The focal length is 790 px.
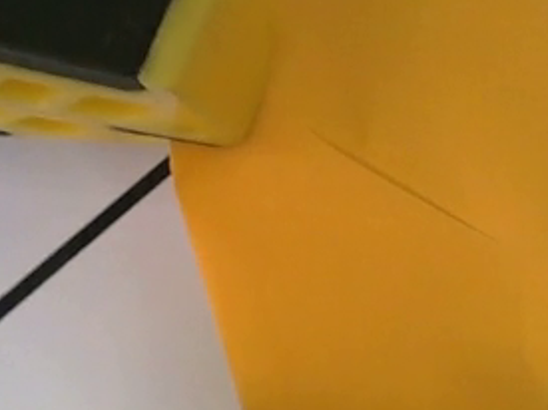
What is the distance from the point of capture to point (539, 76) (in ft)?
0.53

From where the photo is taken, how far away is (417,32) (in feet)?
0.55

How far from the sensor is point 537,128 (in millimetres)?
157

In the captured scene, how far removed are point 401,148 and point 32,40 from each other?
0.09 m

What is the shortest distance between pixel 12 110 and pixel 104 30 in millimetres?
25

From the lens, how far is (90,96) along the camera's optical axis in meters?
0.10

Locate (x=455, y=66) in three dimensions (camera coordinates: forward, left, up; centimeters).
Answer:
(16.3, -3.7, 2.9)

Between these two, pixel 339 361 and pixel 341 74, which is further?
pixel 341 74

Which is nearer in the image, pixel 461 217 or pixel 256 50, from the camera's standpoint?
pixel 256 50

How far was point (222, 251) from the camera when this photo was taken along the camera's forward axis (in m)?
0.15

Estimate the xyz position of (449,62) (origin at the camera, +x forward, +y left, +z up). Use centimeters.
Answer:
(16.4, -3.6, 2.9)

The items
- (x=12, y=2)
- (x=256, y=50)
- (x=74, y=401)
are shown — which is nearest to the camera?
(x=12, y=2)

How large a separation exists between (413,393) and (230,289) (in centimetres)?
3.8

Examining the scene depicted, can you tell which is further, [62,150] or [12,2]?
[62,150]

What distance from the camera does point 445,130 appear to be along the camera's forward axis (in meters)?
0.16

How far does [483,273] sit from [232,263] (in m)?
0.05

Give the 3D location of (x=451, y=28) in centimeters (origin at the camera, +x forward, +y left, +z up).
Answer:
(16.7, -3.7, 3.7)

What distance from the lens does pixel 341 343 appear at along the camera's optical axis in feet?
0.47

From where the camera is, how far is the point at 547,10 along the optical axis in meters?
0.17

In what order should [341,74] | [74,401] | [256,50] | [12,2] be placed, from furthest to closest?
1. [341,74]
2. [74,401]
3. [256,50]
4. [12,2]

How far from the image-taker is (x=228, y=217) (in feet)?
0.51
